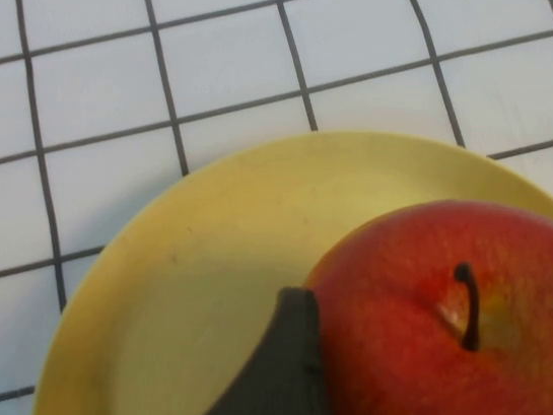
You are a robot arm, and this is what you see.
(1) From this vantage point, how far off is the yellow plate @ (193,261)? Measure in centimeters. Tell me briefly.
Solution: Along the camera's viewing axis, the yellow plate @ (193,261) is 21.1 cm out.
